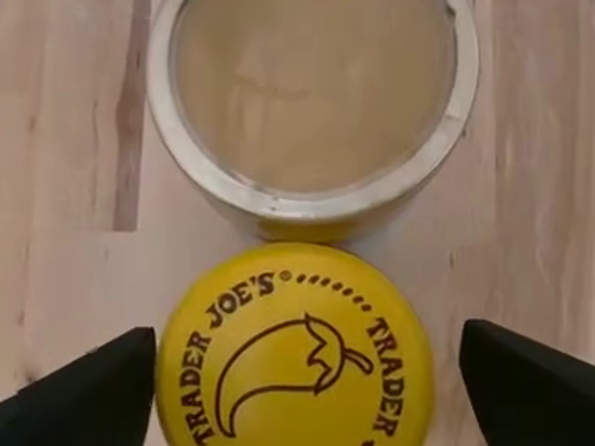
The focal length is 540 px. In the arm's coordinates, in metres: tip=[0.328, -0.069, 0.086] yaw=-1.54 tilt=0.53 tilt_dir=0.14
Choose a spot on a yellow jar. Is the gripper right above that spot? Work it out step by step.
Yellow jar: at (294, 383)
Where the gripper would land: (311, 352)
Offset right in the picture ≈ -0.003 m
Offset up in the picture ≈ -0.005 m
Picture right, in the arm's axes = (cos(yaw), sin(yaw)) = (cos(-1.54), sin(-1.54)) = (0.031, -1.000)
Picture up, in the arm's axes = (-sin(yaw), cos(yaw)) = (1.000, 0.031)
Move = offset right × picture right + offset up × picture up = -0.003 × (0.031, -1.000) + (-0.005) × (1.000, 0.031) = (-0.005, 0.003) m
New position = tip + move = (0.328, -0.069) + (-0.005, 0.003) = (0.323, -0.066) m
Length of the move = √((-0.005)² + 0.003²) = 0.006 m
Lined up (within 0.02 m)? 0.006 < 0.02, so yes
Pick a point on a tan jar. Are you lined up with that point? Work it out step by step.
Tan jar: at (309, 85)
Where the gripper would land: (311, 352)
Offset right in the picture ≈ 0.000 m
Offset up in the picture ≈ 0.047 m
Picture right, in the arm's axes = (cos(yaw), sin(yaw)) = (cos(-1.54), sin(-1.54)) = (0.031, -1.000)
Picture up, in the arm's axes = (-sin(yaw), cos(yaw)) = (1.000, 0.031)
Move = offset right × picture right + offset up × picture up = 0.000 × (0.031, -1.000) + 0.047 × (1.000, 0.031) = (0.047, 0.001) m
New position = tip + move = (0.328, -0.069) + (0.047, 0.001) = (0.375, -0.068) m
Length of the move = √(0.047² + 0.001²) = 0.047 m
Lined up (within 0.02 m)? 0.047 ≥ 0.02, so no
